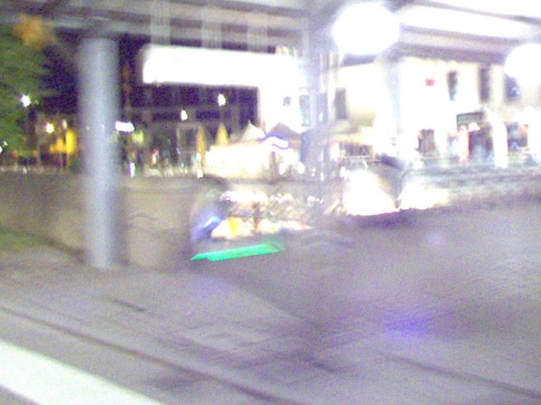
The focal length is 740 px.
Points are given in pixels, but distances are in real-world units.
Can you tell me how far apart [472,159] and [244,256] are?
7615mm

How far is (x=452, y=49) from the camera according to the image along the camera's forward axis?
53.0 feet

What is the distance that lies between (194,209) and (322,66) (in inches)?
138

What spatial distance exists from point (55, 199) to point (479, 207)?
7606mm

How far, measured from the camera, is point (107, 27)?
9.38 m

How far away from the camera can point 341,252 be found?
925cm

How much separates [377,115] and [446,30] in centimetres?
2973

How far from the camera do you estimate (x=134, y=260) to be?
30.9 feet

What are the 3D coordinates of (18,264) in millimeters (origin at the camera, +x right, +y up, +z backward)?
(-2999, -712, -9590)

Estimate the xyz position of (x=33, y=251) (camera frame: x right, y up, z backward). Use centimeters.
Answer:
(-302, -60, -1025)

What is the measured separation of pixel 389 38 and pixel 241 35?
11.2 feet

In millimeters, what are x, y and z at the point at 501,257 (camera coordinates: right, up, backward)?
(2712, -635, -8473)

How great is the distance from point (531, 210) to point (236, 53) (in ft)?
19.9

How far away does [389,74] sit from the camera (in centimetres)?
4465

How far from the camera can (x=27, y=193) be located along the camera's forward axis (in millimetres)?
12322

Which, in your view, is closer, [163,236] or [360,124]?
[163,236]

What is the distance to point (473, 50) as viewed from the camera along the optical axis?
16699mm

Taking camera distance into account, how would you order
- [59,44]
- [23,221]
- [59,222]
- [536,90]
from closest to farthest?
[59,44] → [59,222] → [23,221] → [536,90]

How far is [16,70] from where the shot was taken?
536 inches

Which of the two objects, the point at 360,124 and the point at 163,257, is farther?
the point at 360,124

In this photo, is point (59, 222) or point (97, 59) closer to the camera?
point (97, 59)

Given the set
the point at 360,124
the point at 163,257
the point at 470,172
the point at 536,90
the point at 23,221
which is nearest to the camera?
the point at 163,257

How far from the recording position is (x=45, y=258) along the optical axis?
1003 cm
